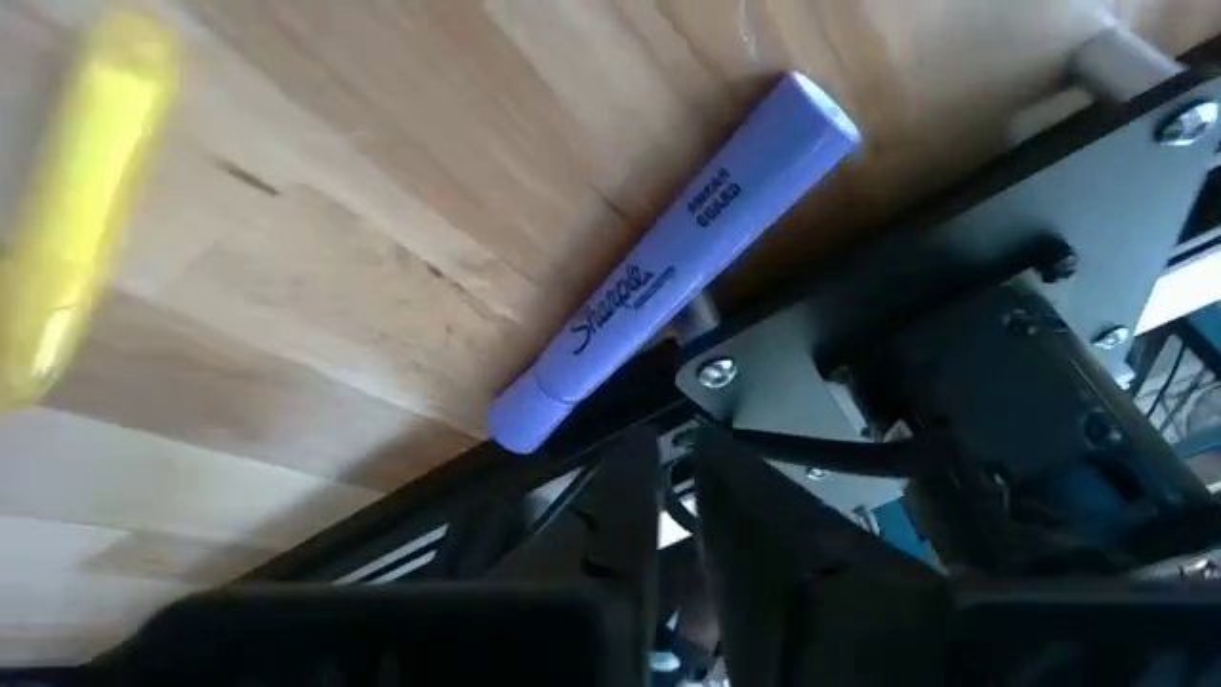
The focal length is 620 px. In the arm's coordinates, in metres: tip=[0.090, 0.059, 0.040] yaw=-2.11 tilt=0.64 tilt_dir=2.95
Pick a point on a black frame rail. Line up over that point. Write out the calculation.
Black frame rail: pixel (952, 203)
Where the gripper would land: (604, 224)
Offset right in the picture ≈ 0.075 m
Offset up in the picture ≈ 0.007 m
Picture right, in the arm's axes = (cos(yaw), sin(yaw)) = (cos(-2.11), sin(-2.11)) = (-0.513, -0.858)
Picture up, in the arm's axes = (-sin(yaw), cos(yaw)) = (0.858, -0.513)
Move = offset right · picture right + offset up · picture up = 0.075 · (-0.513, -0.858) + 0.007 · (0.858, -0.513) = (-0.032, -0.068) m
New position = tip + move = (0.090, 0.059) + (-0.032, -0.068) = (0.058, -0.009) m
Distance to move = √((-0.032)² + (-0.068)²) = 0.075 m
Lined up already (within 0.02 m)? 0.075 ≥ 0.02, so no
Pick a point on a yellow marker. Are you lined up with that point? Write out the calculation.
Yellow marker: pixel (81, 201)
Where the gripper would land: (604, 224)
Offset right in the picture ≈ -0.086 m
Offset up in the picture ≈ 0.035 m
Picture right, in the arm's axes = (cos(yaw), sin(yaw)) = (cos(-2.11), sin(-2.11)) = (-0.513, -0.858)
Picture up, in the arm's axes = (-sin(yaw), cos(yaw)) = (0.858, -0.513)
Move = offset right · picture right + offset up · picture up = -0.086 · (-0.513, -0.858) + 0.035 · (0.858, -0.513) = (0.074, 0.056) m
New position = tip + move = (0.090, 0.059) + (0.074, 0.056) = (0.164, 0.115) m
Distance to move = √(0.074² + 0.056²) = 0.093 m
Lined up (within 0.02 m)? 0.093 ≥ 0.02, so no
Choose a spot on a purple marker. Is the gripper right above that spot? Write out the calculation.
Purple marker: pixel (672, 258)
Where the gripper would land: (604, 224)
Offset right in the picture ≈ 0.011 m
Offset up in the picture ≈ 0.002 m
Picture right, in the arm's axes = (cos(yaw), sin(yaw)) = (cos(-2.11), sin(-2.11)) = (-0.513, -0.858)
Picture up, in the arm's axes = (-sin(yaw), cos(yaw)) = (0.858, -0.513)
Move = offset right · picture right + offset up · picture up = 0.011 · (-0.513, -0.858) + 0.002 · (0.858, -0.513) = (-0.004, -0.010) m
New position = tip + move = (0.090, 0.059) + (-0.004, -0.010) = (0.086, 0.049) m
Distance to move = √((-0.004)² + (-0.010)²) = 0.011 m
Lined up (within 0.02 m)? 0.011 < 0.02, so yes
